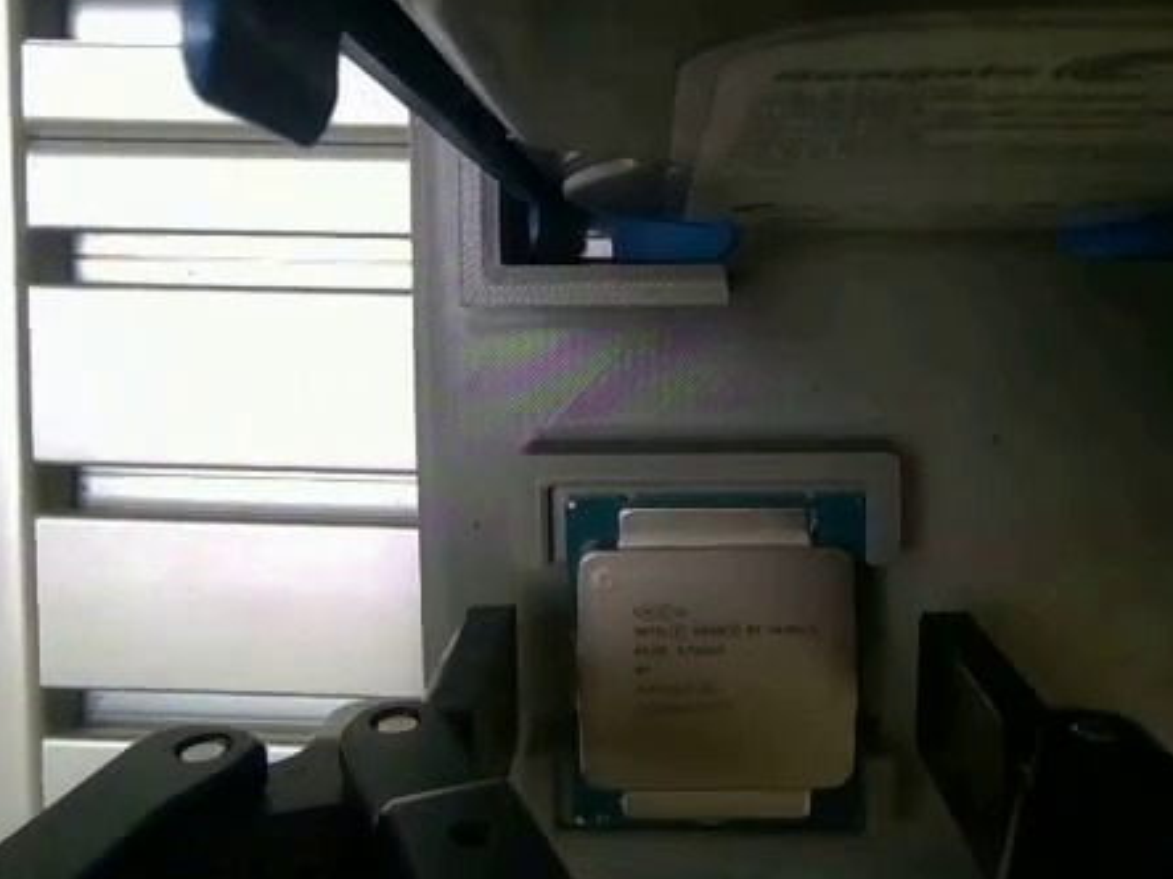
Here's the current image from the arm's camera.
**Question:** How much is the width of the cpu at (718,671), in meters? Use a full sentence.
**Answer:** The real width of the cpu at (718,671) is roughly 0.043 m.

